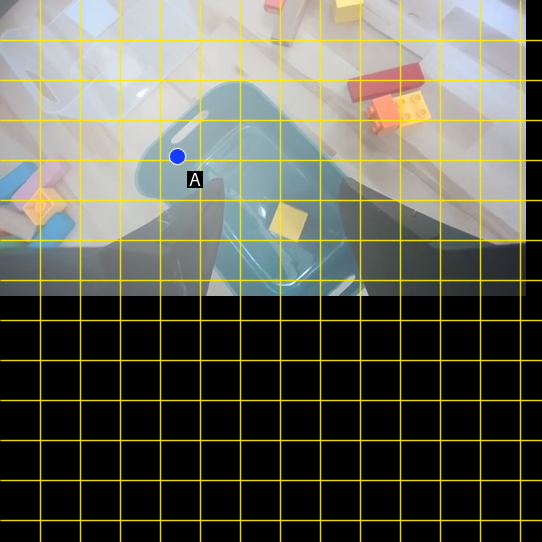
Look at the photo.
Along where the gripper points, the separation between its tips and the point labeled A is 6.4 inches.
